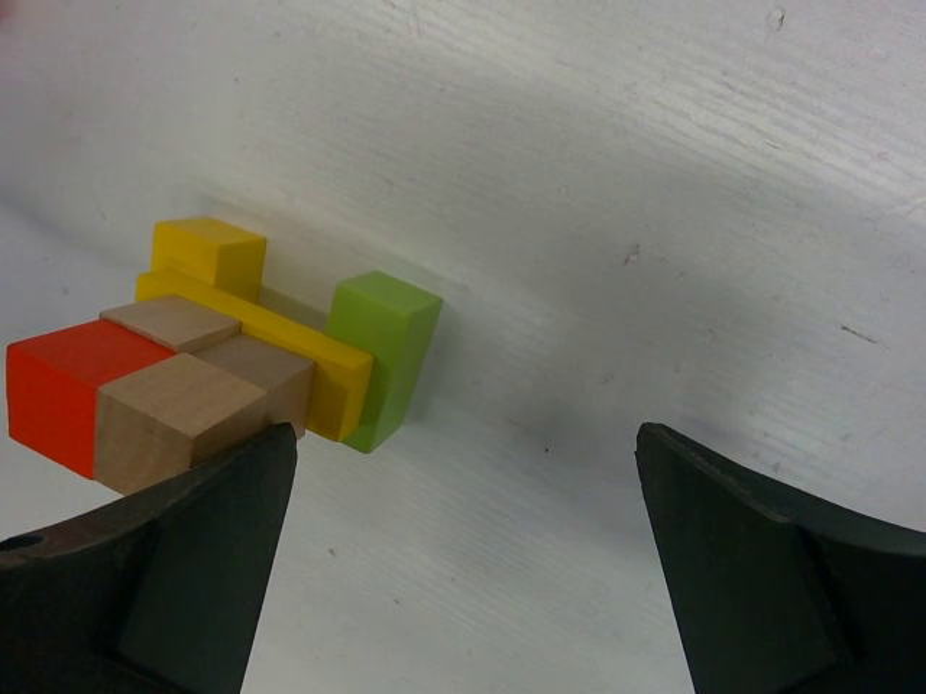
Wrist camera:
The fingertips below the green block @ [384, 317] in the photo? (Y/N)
Y.
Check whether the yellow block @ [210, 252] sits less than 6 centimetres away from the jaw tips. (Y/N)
N
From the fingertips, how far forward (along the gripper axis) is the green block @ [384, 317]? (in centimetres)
2.9 centimetres more.
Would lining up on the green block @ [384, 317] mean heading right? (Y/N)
N
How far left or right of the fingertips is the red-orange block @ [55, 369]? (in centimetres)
8.6 centimetres to the left, more or less.
